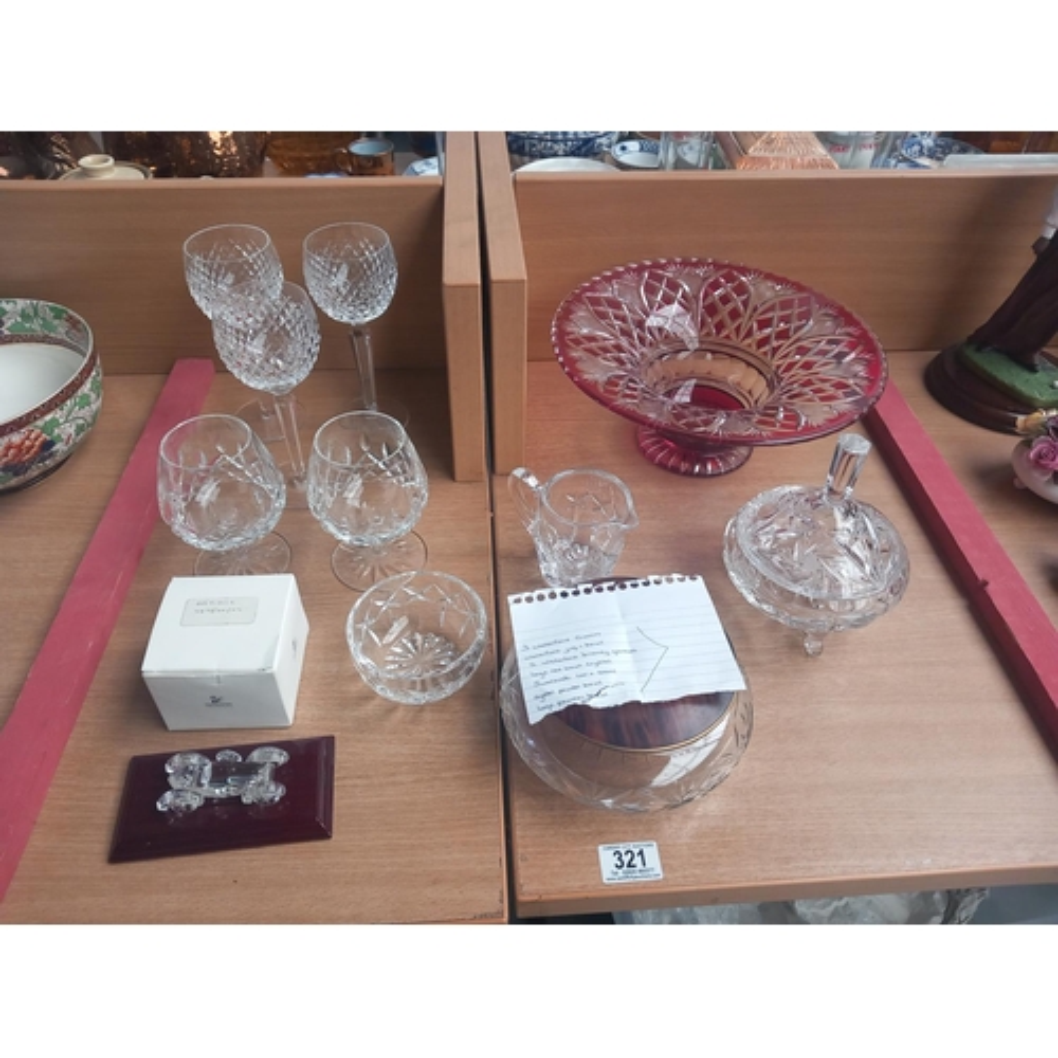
Prompt: Of the white paper card located at (x=621, y=644) and the tall crystal goblet located at (x=271, y=356), which is a longer way from the camera?
Response: Probably the tall crystal goblet.

Prompt: How long is the cranberry cut glass bowl located at (x=718, y=360) in actual size, in centimetres?
Response: Maybe 28.5 cm.

Prompt: Sanity check: how long is the white paper card located at (x=621, y=644) really, in centimetres?
Response: close to 14.2 cm

Prompt: The tall crystal goblet located at (x=271, y=356) length, in centimetres?
Response: Estimated 18.2 cm.

